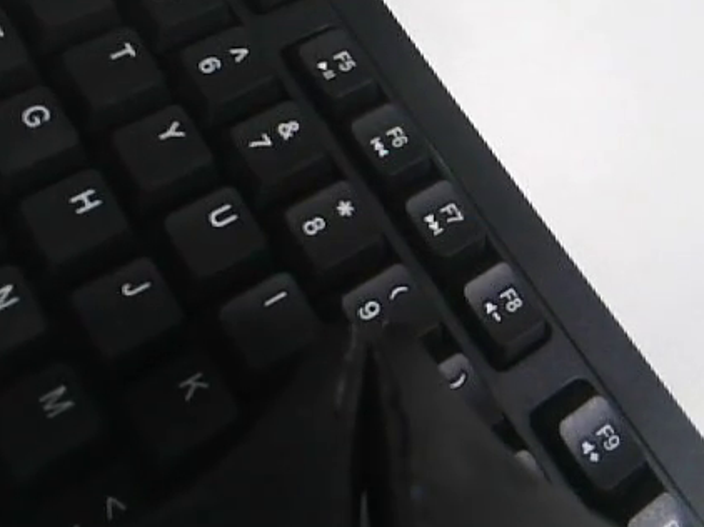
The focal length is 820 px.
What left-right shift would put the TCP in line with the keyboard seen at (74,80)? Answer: 0.053 m left, approximately.
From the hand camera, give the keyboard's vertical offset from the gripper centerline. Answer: Should be 0.041 m up.
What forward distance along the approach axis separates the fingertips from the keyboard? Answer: About 0.049 m.
